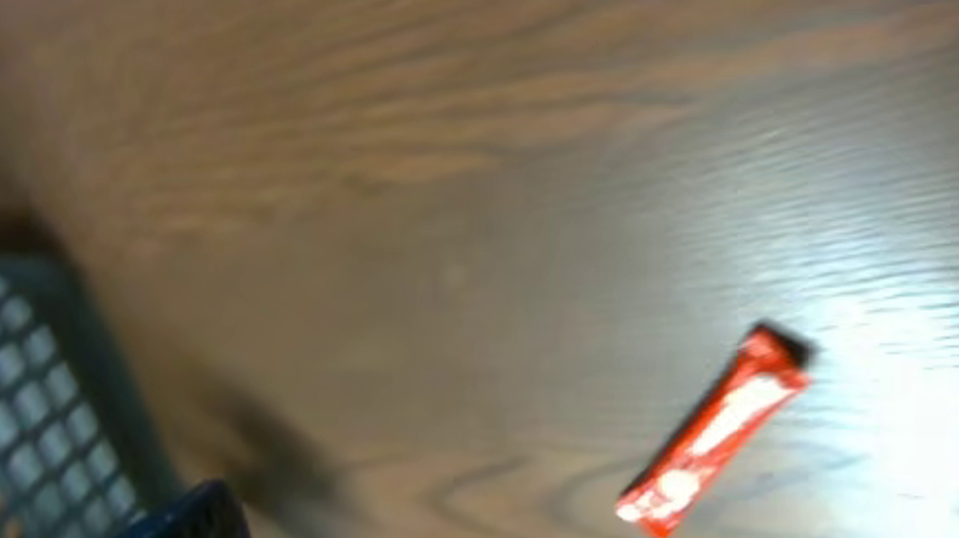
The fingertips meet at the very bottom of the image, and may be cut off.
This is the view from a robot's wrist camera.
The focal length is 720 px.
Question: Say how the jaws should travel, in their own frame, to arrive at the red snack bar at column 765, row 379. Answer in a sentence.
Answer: The gripper should go 8.0 centimetres right, 11.8 centimetres down and 20.8 centimetres forward.

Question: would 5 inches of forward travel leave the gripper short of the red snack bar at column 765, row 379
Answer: Yes.

